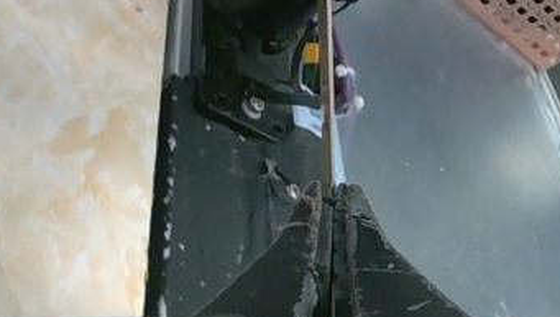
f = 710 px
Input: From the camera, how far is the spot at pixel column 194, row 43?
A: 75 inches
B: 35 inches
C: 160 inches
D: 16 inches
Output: D
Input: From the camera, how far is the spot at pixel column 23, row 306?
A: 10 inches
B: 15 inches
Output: A
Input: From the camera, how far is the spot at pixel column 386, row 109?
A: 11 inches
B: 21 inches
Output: B
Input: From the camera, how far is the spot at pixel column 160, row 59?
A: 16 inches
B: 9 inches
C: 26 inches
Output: A
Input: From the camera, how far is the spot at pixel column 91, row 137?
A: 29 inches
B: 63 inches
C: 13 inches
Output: C
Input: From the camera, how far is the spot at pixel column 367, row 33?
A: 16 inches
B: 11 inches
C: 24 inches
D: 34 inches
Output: C
